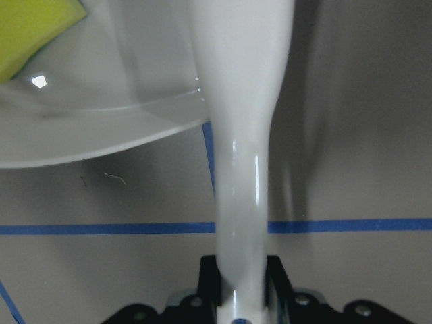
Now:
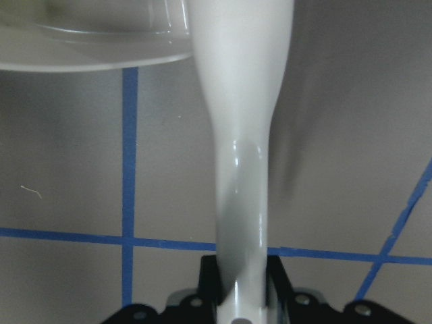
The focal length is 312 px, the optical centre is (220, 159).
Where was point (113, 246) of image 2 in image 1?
[207, 233]
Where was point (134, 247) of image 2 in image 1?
hidden
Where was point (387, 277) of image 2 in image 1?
out of view
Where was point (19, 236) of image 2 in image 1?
[109, 231]
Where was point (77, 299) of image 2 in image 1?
hidden
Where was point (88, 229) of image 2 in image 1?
[176, 215]
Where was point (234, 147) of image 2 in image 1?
moved
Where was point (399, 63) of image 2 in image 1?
out of view
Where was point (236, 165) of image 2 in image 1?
moved
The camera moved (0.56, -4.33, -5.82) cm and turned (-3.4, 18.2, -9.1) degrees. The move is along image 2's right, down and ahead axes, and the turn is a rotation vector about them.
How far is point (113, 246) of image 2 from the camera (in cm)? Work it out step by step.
Match in image 1: (207, 233)
Lens distortion: small
Corrected for the turn = (207, 233) rotated by (3.4, -18.2, 9.1) degrees = (93, 207)
Disparity in y = 207 - 246 = -39 px
Pixels from centre = 207 - 159 = 48 px
Depth = (focal length * move down - pixels from centre * move ahead) / disparity = (312 * (-4.33) - 48 * (-5.82)) / (-39) = (-1350.96 - (-279.36)) / (-39) = -1071.6 / (-39) = 27.5 cm
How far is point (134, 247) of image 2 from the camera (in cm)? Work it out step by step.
Match in image 1: hidden, so can't triangulate
Depth by eye ≈ 27.6 cm
